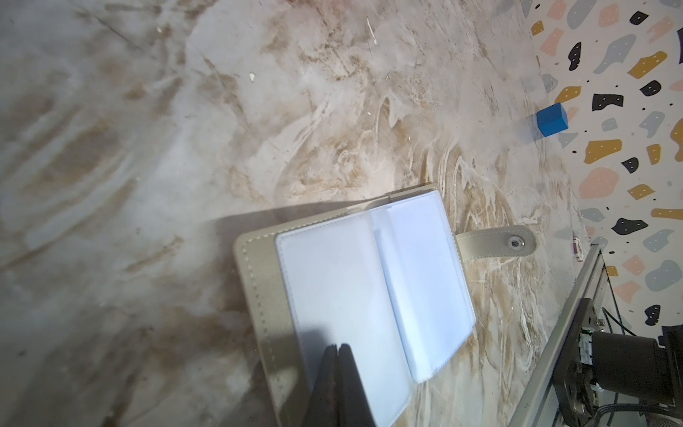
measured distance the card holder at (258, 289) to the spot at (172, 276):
3.0 cm
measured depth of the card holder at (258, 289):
8.9 cm
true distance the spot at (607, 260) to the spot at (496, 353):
53.1 cm
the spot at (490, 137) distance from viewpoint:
26.8 cm
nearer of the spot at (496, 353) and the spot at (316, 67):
the spot at (316, 67)
